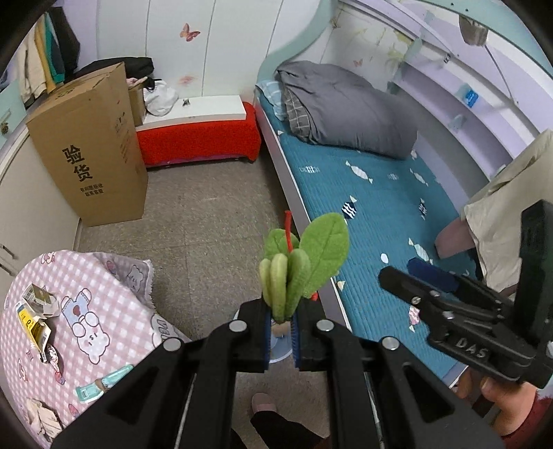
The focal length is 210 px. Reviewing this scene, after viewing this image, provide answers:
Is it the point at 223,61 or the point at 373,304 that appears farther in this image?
the point at 223,61

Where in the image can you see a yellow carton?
(35, 328)

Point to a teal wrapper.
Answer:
[100,383]

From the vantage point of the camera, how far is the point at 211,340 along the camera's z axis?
0.228ft

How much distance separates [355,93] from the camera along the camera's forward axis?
957mm

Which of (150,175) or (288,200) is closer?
(288,200)

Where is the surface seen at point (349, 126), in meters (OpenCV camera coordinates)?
(0.362, -0.528, 0.940)

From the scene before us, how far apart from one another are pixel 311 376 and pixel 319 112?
1274mm

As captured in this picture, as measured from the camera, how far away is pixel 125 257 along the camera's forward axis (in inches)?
16.54

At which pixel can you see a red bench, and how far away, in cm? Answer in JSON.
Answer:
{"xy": [197, 141], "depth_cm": 115.0}

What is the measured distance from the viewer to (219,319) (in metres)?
0.91

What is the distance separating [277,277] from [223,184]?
1317mm

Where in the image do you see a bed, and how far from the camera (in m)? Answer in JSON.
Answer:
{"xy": [380, 193], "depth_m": 0.962}

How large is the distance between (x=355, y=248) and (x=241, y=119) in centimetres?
98.8

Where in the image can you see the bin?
[277,349]

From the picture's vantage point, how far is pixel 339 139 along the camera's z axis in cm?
99.6

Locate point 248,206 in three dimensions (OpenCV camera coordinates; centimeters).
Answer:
(-17.9, -14.9, 127.6)

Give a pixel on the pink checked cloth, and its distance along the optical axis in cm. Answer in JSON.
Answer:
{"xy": [104, 276], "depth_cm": 26.5}

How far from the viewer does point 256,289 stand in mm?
1027

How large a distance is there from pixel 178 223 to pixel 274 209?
1.904ft

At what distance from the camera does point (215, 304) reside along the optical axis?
942mm

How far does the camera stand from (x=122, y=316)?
9.66 inches

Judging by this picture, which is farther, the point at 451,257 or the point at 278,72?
the point at 278,72
